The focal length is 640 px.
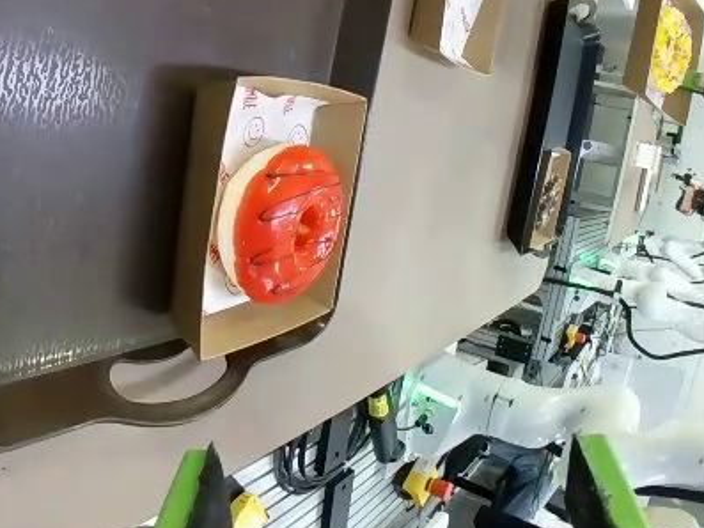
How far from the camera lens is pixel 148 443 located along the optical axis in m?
0.354

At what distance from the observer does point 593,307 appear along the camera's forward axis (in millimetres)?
2847

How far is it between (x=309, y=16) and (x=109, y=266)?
0.196 m

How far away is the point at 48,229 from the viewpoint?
26.4 centimetres

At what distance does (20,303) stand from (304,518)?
71.8 cm

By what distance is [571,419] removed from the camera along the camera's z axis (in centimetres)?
102.9

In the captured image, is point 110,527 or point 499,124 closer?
point 110,527

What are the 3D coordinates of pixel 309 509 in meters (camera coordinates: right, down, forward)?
(-0.067, 0.360, 0.898)

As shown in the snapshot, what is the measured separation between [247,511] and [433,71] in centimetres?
50.6

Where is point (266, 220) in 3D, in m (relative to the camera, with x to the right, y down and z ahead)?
(-0.045, -0.023, 0.339)

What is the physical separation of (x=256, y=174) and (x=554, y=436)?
88.7 cm

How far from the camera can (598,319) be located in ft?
9.686

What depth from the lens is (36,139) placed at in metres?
0.247

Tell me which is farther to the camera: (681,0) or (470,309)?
(470,309)

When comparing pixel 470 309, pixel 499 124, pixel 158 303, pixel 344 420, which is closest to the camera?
pixel 158 303

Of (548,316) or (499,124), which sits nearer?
(499,124)

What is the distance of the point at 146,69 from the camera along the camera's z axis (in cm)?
28.7

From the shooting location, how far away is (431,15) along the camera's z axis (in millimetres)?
485

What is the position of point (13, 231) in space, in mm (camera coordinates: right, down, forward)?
(-145, -13, 248)

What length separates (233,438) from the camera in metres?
0.426

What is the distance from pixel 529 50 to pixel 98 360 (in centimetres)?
66.9

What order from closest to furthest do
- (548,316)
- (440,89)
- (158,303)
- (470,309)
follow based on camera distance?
(158,303)
(440,89)
(470,309)
(548,316)

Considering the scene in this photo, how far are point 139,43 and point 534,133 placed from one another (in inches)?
26.40
